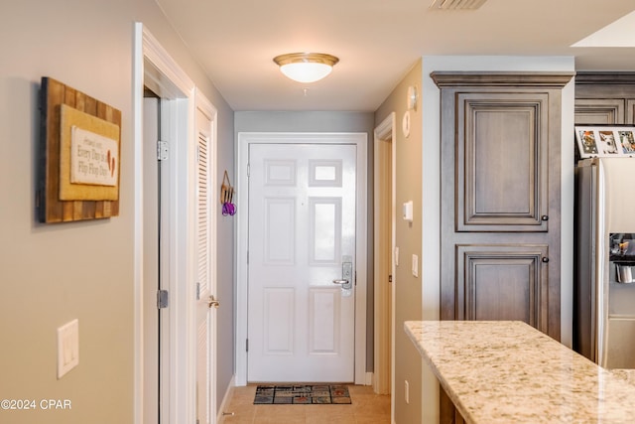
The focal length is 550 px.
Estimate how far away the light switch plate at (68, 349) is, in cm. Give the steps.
Edge pixels: (78, 319), (58, 378)
Real size ≈ 14.6 cm
Size in pixels = √((78 - 58)² + (378 - 319)²) = 62 px
Distance from the camera = focal length × real size / size in pixels = 550 × 14.6 / 62 = 129.5 cm
